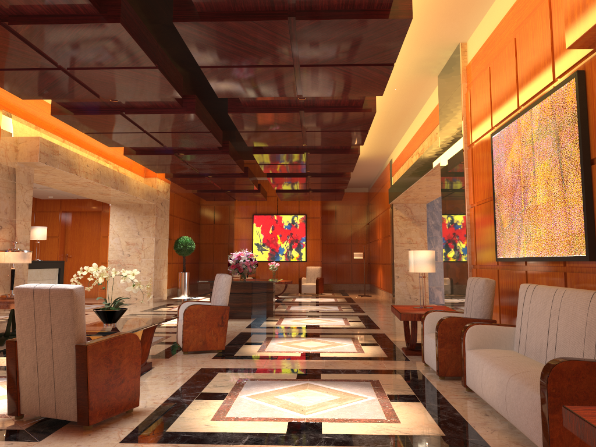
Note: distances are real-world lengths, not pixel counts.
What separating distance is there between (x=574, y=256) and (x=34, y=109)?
28.1 feet

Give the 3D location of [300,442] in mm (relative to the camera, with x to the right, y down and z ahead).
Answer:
(13, 1498, 3222)

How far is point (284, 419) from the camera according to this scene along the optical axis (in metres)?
3.70

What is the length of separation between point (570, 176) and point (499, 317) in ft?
7.61

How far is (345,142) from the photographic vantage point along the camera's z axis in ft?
30.7

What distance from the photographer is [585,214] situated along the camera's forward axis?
3.82m

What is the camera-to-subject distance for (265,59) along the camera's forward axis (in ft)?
18.1

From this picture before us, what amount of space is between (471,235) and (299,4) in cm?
393

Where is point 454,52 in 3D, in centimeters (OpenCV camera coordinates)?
(227, -219, 750)

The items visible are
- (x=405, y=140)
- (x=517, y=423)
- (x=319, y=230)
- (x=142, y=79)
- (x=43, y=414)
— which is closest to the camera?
(x=517, y=423)

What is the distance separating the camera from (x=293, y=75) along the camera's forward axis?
6.01 m

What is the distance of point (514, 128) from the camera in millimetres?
5208

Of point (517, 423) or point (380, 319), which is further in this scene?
point (380, 319)

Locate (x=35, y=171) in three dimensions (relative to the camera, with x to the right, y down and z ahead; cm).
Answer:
(-476, -56, 934)

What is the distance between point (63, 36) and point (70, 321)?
9.68ft

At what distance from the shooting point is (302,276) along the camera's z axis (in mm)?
18791

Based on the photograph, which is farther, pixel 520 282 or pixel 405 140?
pixel 405 140

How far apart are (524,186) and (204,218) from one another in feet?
57.5

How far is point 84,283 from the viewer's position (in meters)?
16.0

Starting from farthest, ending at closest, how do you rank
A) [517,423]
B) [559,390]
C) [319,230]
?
[319,230] > [517,423] > [559,390]

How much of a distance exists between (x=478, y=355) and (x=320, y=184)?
1038 centimetres

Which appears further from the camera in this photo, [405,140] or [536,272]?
[405,140]

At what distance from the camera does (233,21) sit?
466 cm
